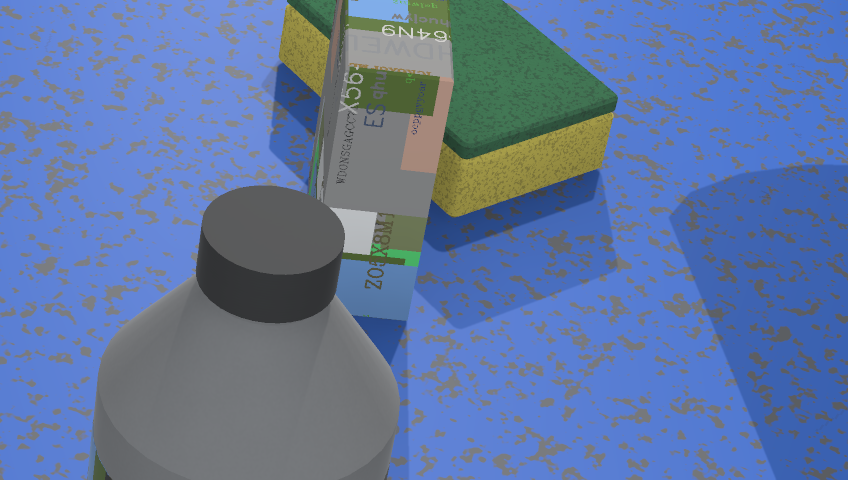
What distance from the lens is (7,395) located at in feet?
2.27

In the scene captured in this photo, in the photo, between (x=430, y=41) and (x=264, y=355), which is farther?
(x=430, y=41)

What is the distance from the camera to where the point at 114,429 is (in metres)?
0.54

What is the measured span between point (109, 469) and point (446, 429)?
17.6cm

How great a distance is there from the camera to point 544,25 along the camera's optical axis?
34.73 inches

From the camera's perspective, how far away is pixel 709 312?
0.77 meters

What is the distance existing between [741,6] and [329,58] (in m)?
0.21

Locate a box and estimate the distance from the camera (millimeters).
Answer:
[382, 143], 704 millimeters

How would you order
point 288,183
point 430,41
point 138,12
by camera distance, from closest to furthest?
point 430,41
point 288,183
point 138,12

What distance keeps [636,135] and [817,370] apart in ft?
0.39

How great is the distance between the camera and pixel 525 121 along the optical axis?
30.81 inches

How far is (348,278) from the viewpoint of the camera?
2.405 feet

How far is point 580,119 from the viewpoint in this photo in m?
0.80

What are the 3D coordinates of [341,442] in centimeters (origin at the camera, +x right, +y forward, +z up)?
(-1.7, 54.1, -4.3)

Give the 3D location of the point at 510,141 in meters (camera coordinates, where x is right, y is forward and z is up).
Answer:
(0.026, 0.779, 0.030)

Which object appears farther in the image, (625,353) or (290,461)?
(625,353)

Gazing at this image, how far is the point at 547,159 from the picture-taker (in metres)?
0.80

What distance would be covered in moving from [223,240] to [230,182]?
0.847 ft
